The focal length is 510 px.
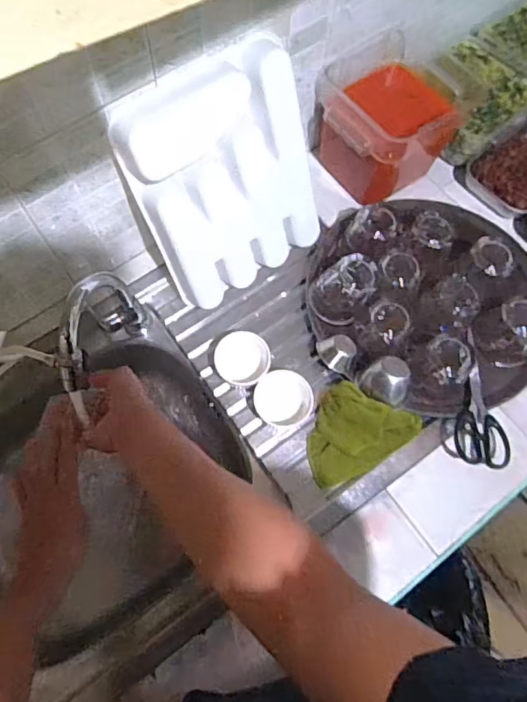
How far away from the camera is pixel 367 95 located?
0.78 metres

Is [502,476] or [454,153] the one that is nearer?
[502,476]

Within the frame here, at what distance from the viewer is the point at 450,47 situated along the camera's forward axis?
866 mm

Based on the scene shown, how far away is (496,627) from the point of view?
1179mm

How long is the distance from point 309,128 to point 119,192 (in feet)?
1.15

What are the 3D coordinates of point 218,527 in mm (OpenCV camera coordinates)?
(-44, 159, 481)

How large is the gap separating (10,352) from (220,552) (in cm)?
31.3

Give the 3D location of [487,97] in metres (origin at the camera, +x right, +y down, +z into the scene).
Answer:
(0.355, -0.409, 0.825)

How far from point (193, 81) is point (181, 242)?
0.654 feet

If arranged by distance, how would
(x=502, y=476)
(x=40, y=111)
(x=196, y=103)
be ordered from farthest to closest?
(x=502, y=476), (x=196, y=103), (x=40, y=111)

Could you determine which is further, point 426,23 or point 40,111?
point 426,23

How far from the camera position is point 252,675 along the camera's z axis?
0.64 meters

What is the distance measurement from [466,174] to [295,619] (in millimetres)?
733

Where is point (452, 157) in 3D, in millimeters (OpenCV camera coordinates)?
(308, -323, 855)

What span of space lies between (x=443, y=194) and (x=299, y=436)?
47.6 cm

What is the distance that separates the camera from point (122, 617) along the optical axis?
0.66 m

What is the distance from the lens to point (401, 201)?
879mm

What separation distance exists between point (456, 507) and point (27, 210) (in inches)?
25.48

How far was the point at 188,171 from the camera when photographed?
2.023 ft

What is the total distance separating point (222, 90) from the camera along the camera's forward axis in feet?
1.87

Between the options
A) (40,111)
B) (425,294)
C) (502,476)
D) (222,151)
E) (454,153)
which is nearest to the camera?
(40,111)

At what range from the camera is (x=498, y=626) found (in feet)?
3.87

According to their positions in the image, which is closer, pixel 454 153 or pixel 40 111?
pixel 40 111
